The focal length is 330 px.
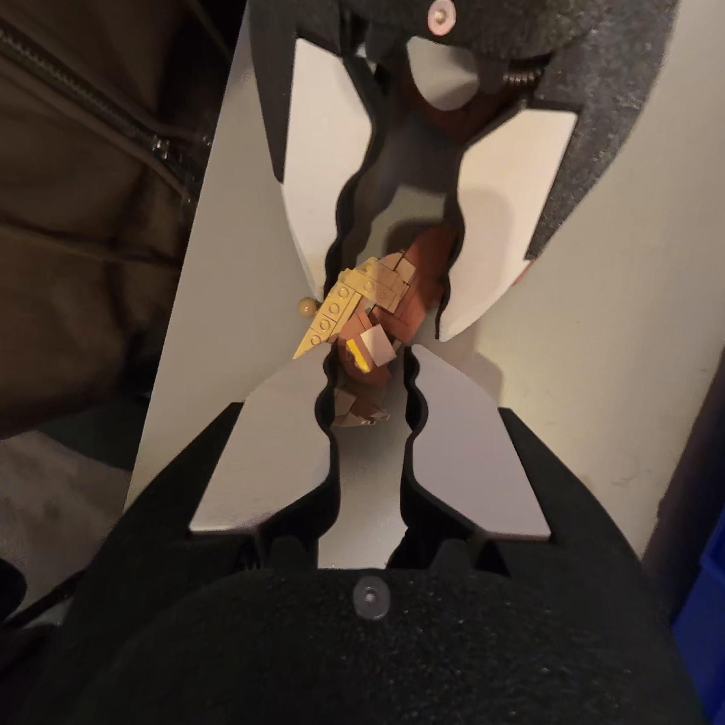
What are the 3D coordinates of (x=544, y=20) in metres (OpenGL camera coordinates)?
(0.040, 0.074, -0.072)

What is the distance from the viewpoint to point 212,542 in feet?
0.198

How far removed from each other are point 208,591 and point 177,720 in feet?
0.045

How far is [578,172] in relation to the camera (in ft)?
0.296

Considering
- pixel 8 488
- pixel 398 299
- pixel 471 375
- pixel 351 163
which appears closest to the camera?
pixel 351 163

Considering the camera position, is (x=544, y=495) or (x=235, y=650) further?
(x=544, y=495)

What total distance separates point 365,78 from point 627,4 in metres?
0.063

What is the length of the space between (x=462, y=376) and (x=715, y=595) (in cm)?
13.6

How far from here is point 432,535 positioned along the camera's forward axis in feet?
0.233

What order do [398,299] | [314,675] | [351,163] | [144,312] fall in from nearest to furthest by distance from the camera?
[314,675] < [351,163] < [398,299] < [144,312]

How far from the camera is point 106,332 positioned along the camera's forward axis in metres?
0.212

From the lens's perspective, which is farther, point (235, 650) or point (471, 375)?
point (471, 375)

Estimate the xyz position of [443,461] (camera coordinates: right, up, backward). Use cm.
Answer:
(1.9, -2.4, -7.7)

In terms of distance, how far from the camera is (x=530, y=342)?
6.47 inches

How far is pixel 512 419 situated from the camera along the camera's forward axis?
0.291ft

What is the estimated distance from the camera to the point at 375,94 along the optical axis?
0.102 m

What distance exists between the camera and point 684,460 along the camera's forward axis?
151 mm

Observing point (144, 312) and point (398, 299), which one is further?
point (144, 312)

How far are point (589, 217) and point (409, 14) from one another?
0.124 metres

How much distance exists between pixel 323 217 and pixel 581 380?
0.472ft

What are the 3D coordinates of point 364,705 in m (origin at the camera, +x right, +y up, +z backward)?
(0.000, -0.042, -0.039)

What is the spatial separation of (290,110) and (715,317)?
0.196 metres

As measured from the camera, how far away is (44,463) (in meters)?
1.343
